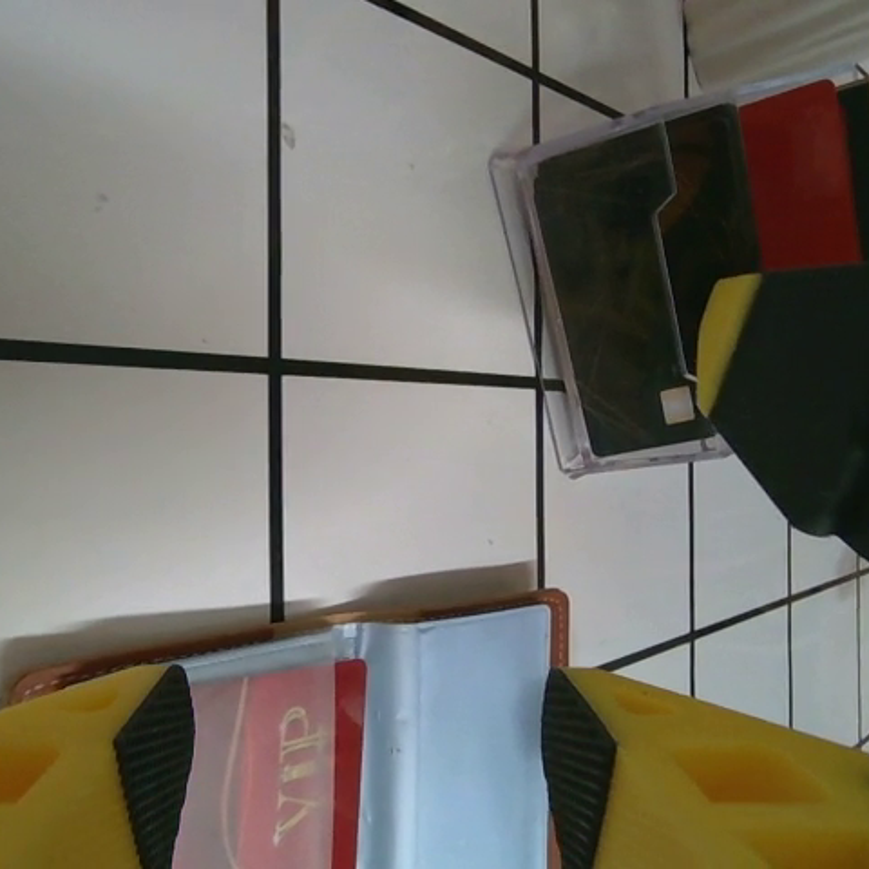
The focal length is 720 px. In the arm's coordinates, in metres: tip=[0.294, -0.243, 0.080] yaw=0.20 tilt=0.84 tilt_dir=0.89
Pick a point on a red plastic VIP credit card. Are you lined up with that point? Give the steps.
Red plastic VIP credit card: at (274, 786)
Going straight down, the gripper lands at: (142, 612)
Error right in the picture ≈ 0.026 m
Error up in the picture ≈ -0.039 m
Picture right, in the arm's axes = (cos(yaw), sin(yaw)) = (cos(0.20), sin(0.20)) = (0.980, 0.199)
Picture up, in the arm's axes = (-sin(yaw), cos(yaw)) = (-0.199, 0.980)
Move = error right * picture right + error up * picture up = 0.026 * (0.980, 0.199) + (-0.039) * (-0.199, 0.980) = (0.033, -0.033) m
Target = tip + move = (0.294, -0.243) + (0.033, -0.033) = (0.327, -0.276) m
Distance to move = sqrt(0.033^2 + (-0.033)^2) = 0.047 m
Lined up (within 0.02 m)? 0.047 >= 0.02, so no
